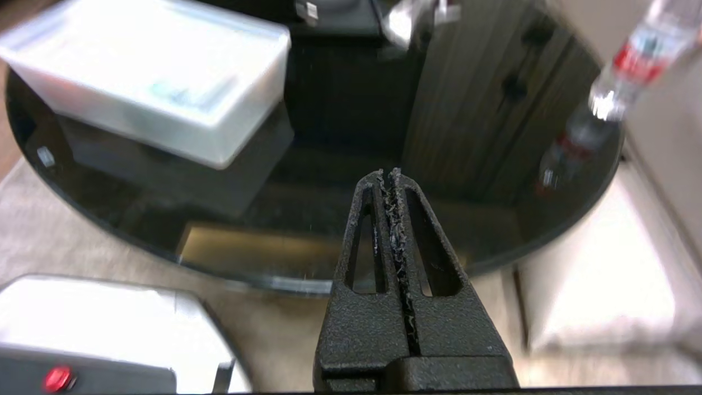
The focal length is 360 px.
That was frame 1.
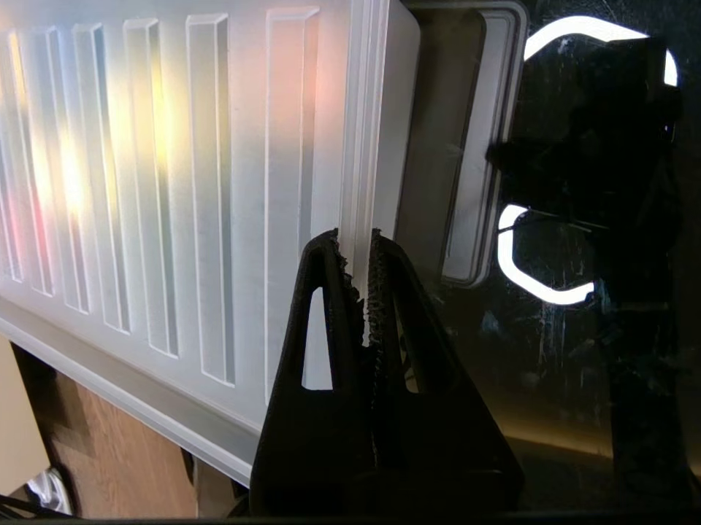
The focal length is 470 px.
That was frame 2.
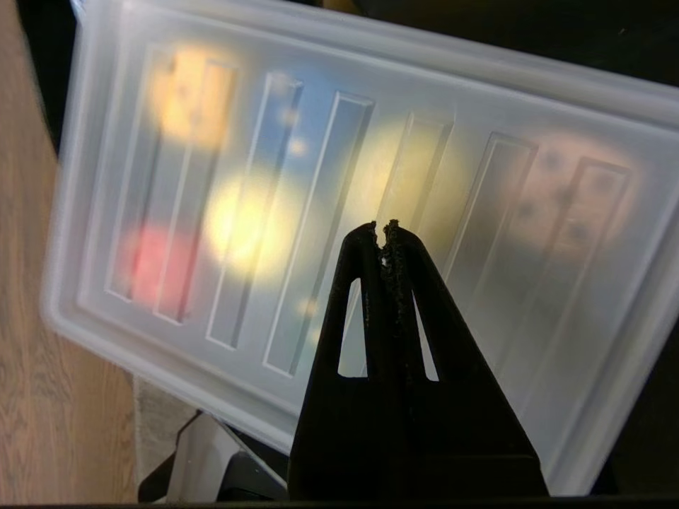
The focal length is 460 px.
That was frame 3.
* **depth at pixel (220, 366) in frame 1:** 45.0 centimetres
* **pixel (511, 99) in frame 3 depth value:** 17.2 centimetres
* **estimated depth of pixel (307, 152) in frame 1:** 46.7 centimetres
